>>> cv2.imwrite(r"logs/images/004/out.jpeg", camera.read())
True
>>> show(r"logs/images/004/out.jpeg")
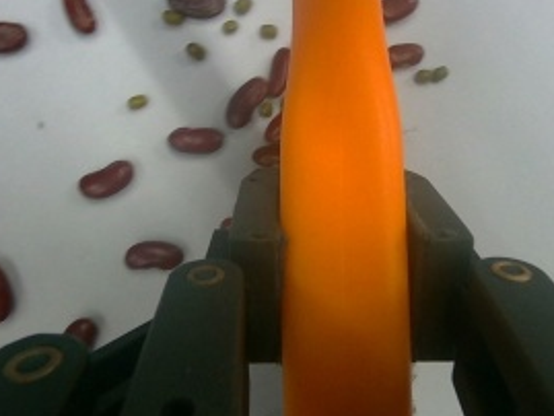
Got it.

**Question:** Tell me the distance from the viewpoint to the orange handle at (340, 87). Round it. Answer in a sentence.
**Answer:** The orange handle at (340, 87) sits about 0.07 metres away.

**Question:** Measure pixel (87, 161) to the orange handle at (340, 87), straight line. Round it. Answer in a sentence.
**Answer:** I'd say 0.09 metres.

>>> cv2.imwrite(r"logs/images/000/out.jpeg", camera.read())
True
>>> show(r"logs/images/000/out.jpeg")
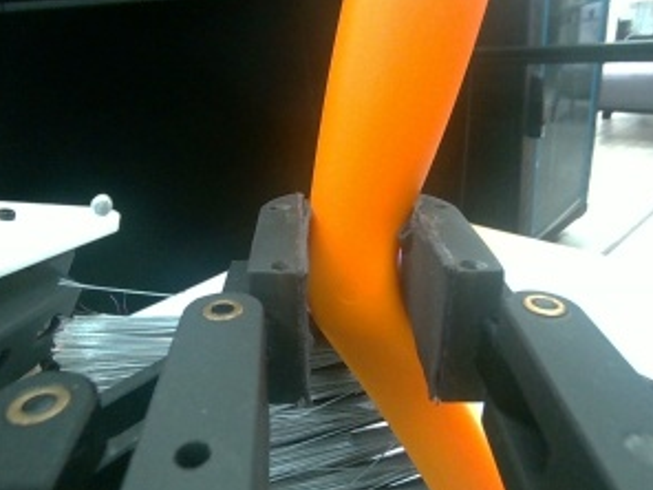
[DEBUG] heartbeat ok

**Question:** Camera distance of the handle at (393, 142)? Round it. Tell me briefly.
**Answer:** Roughly 0.09 metres.

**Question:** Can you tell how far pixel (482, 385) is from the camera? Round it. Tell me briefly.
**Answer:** About 0.08 metres from the camera.

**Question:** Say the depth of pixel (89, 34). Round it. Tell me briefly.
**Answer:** About 0.95 metres from the camera.

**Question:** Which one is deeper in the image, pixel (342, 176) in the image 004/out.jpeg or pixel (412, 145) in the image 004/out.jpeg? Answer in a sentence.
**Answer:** I'd go with pixel (412, 145) in the image 004/out.jpeg.

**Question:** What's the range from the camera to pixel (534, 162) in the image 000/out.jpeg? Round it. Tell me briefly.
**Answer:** 1.56 metres or so.

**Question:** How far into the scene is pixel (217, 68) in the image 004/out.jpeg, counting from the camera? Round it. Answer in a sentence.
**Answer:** That's 0.14 metres.

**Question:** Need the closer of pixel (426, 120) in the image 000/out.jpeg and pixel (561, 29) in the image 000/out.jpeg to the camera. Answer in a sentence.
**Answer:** Pixel (426, 120) in the image 000/out.jpeg is closer.

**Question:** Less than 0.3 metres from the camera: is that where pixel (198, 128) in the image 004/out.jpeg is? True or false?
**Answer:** True

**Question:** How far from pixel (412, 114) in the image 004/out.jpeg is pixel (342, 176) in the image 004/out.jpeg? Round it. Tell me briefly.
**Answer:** Around 0.09 metres.

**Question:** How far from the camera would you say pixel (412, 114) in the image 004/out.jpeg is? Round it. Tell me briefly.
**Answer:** Maybe 0.15 metres.

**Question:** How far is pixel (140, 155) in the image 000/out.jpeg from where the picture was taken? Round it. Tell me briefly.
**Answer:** Around 1.06 metres.

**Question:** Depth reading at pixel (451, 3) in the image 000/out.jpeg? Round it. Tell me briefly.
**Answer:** Estimated at 0.08 metres.

